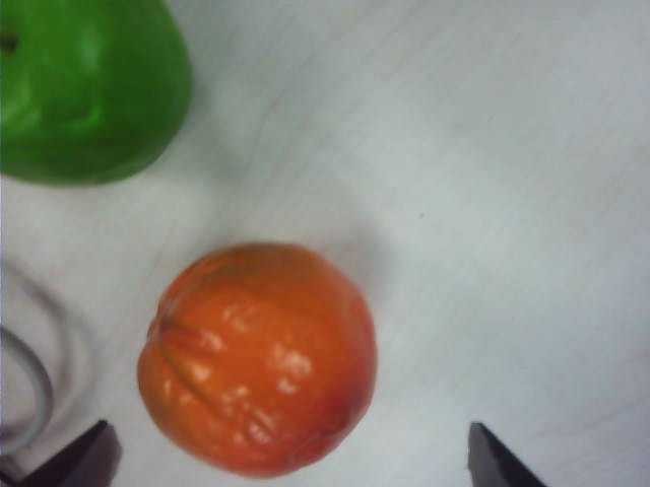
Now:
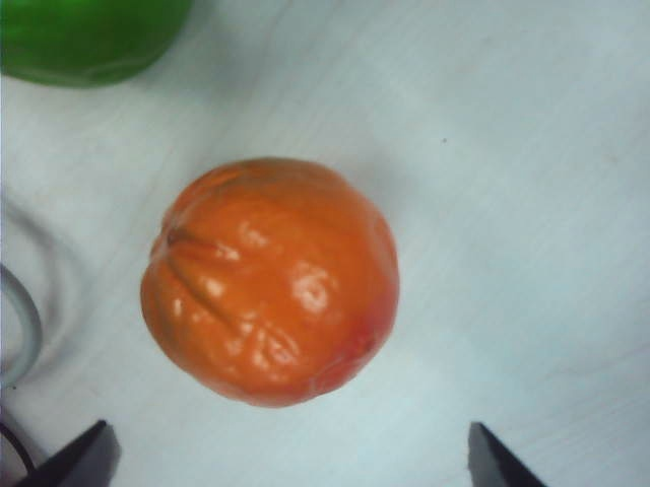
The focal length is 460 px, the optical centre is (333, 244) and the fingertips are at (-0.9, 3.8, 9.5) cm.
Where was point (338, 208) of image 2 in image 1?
[313, 294]
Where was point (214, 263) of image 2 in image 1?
[199, 350]
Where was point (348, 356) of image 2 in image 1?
[324, 433]
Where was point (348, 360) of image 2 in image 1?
[324, 436]
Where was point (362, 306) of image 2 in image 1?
[335, 386]
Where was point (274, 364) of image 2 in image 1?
[253, 444]
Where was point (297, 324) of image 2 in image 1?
[274, 405]
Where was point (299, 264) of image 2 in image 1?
[275, 349]
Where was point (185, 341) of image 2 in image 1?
[174, 421]
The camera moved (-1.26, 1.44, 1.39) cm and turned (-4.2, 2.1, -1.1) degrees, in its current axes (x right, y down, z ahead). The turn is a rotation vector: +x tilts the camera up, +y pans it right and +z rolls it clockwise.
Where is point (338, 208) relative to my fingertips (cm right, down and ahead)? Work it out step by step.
Same point in image 1: (313, 294)
Lens distortion: small
With the camera's turn undone = (313, 294) rotated by (4.2, -2.1, 1.1) degrees = (296, 260)
Disparity in y = 260 - 208 = 52 px
Pixels from centre = 260 - 244 = 16 px
Depth = (focal length * move down - pixels from centre * move ahead) / disparity = (460 * 1.44 - 16 * 1.39) / 52 = (662.4 - 22.24) / 52 = 640.16 / 52 = 12.3 cm
Right of the camera = (x - centre x) * depth / focal length = (338 - 333) * 12.3 / 460 = 0.1 cm
Down from the camera = (y - centre y) * depth / focal length = (208 - 244) * 12.3 / 460 = -1.0 cm
Offset = (right, down, depth) - fingertips = (0.1, -1.0, 12.3) - (-0.9, 3.8, 9.5) = (1.0, -4.8, 2.8) cm
Would the fingertips close on that exact spot? no
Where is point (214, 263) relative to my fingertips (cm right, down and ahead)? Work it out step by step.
Same point in image 1: (199, 350)
Lens distortion: small
With the camera's turn undone = (199, 350) rotated by (4.2, -2.1, 1.1) degrees = (181, 313)
Disparity in y = 313 - 263 = 50 px
Pixels from centre = 313 - 244 = 69 px
Depth = (focal length * move down - pixels from centre * move ahead) / disparity = (460 * 1.44 - 69 * 1.39) / 50 = (662.4 - 95.91) / 50 = 566.49 / 50 = 11.3 cm
Right of the camera = (x - centre x) * depth / focal length = (214 - 333) * 11.3 / 460 = -2.9 cm
Down from the camera = (y - centre y) * depth / focal length = (263 - 244) * 11.3 / 460 = 0.5 cm
Offset = (right, down, depth) - fingertips = (-2.9, 0.5, 11.3) - (-0.9, 3.8, 9.5) = (-2.0, -3.3, 1.8) cm
Would the fingertips close on that exact spot? no
